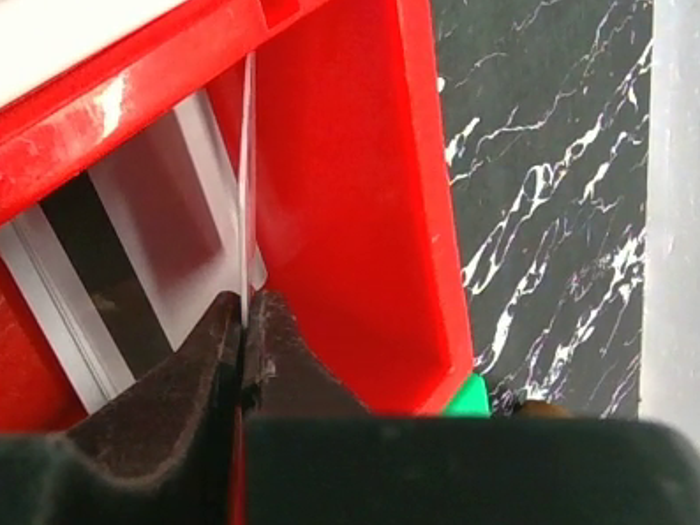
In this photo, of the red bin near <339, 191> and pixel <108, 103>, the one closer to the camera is pixel <108, 103>.
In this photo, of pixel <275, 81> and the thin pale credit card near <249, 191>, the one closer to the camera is pixel <275, 81>.
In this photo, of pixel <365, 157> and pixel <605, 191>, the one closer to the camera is pixel <365, 157>.
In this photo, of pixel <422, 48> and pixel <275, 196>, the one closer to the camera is pixel <422, 48>.
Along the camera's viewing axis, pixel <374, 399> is 18.5 centimetres out.
